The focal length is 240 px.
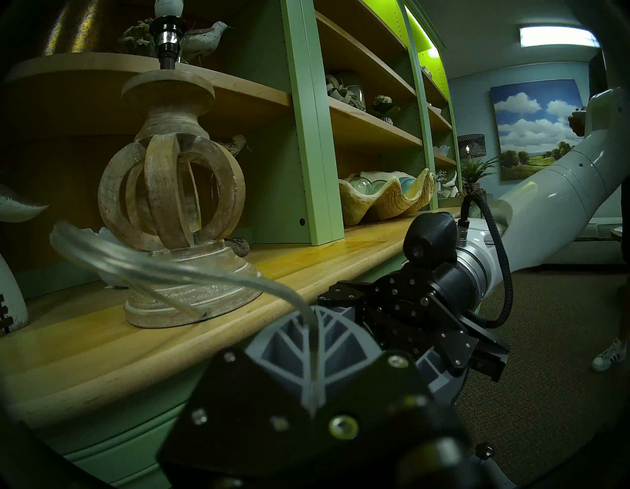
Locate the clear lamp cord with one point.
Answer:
(164, 266)

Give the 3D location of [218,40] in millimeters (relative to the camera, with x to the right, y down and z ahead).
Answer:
(-219, -468, 465)

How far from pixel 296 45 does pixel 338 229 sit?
0.410 m

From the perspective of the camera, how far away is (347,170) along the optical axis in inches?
42.57

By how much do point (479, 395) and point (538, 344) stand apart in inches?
22.05

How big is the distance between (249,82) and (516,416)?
1.359 m

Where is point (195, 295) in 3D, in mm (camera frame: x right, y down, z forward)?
(-97, 41, 188)

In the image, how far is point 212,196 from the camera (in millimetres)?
613

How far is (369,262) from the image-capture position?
339mm

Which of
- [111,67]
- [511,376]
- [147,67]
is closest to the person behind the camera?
[111,67]

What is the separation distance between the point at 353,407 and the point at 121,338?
0.194 metres

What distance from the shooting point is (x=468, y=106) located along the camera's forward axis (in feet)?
9.170

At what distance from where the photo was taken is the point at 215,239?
22.6 centimetres

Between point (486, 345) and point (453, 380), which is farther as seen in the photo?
point (486, 345)

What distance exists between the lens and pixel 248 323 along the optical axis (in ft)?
0.620

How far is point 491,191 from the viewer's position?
112.12 inches

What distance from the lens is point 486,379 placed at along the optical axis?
974 millimetres

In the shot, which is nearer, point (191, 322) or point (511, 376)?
point (191, 322)
